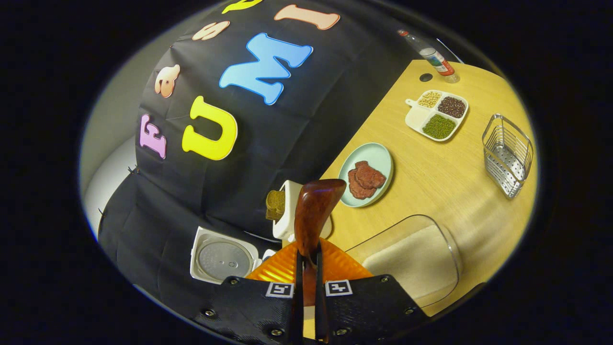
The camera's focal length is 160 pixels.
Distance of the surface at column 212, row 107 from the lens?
~560 mm

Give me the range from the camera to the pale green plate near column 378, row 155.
~420 mm

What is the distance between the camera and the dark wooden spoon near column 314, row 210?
~88 mm

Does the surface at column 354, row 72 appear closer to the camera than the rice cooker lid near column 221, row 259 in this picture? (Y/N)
N

